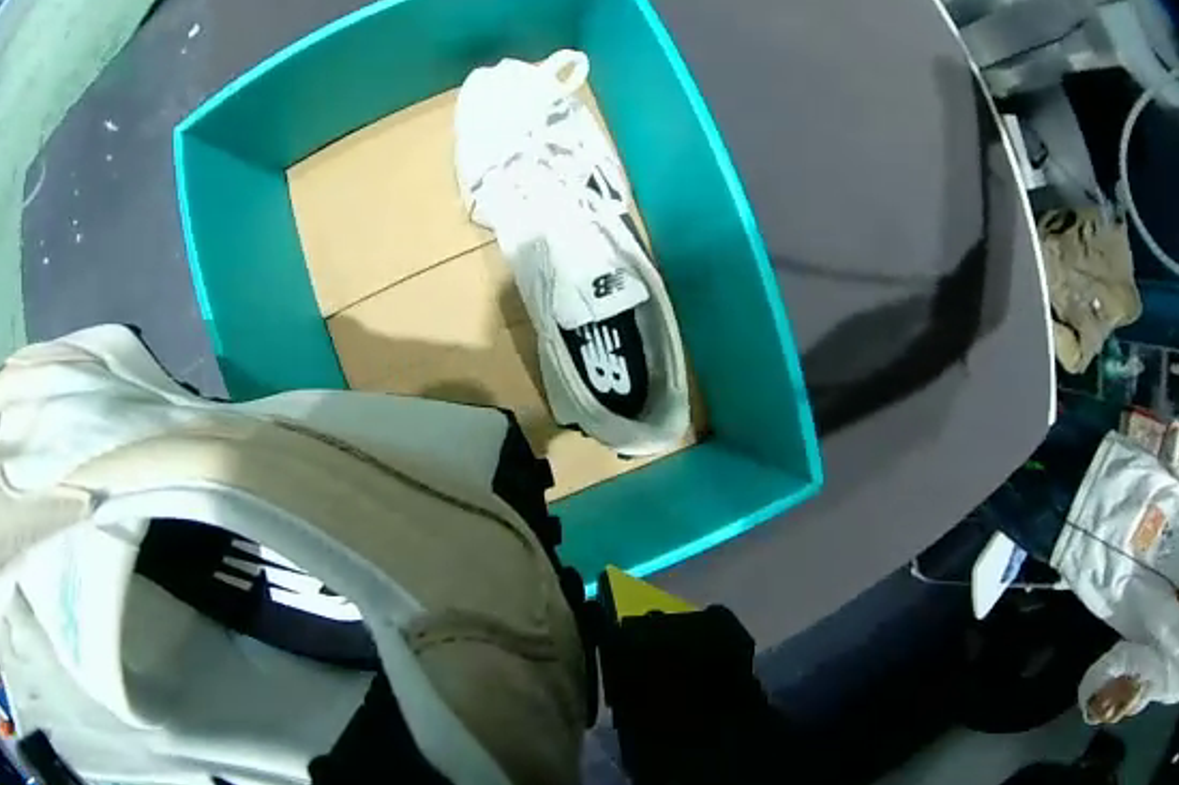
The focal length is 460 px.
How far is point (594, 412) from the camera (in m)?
0.254
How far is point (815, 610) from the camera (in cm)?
43.8
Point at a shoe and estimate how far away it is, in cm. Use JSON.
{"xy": [541, 174], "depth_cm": 24.0}
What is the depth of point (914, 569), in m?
1.440
